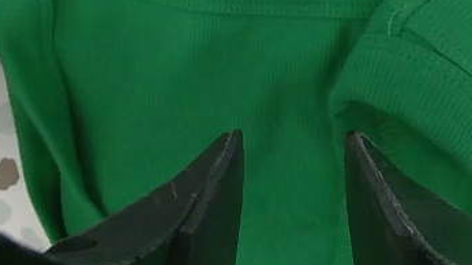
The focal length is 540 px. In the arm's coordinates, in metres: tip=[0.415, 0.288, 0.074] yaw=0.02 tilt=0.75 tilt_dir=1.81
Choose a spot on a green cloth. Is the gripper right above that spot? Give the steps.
Green cloth: pixel (203, 45)
Going straight down, the gripper lands at: (321, 109)
Error right in the image ≈ -0.044 m
Error up in the image ≈ 0.023 m
Image right, in the arm's axes = (cos(yaw), sin(yaw)) = (cos(0.02), sin(0.02)) = (1.000, 0.020)
Image up, in the arm's axes = (-sin(yaw), cos(yaw)) = (-0.020, 1.000)
Move = error right · image right + error up · image up = -0.044 · (1.000, 0.020) + 0.023 · (-0.020, 1.000) = (-0.044, 0.022) m
Target = tip + move = (0.415, 0.288) + (-0.044, 0.022) = (0.371, 0.310) m
Length of the move = √((-0.044)² + 0.022²) = 0.049 m
Lined up (within 0.02 m)? 0.049 ≥ 0.02, so no
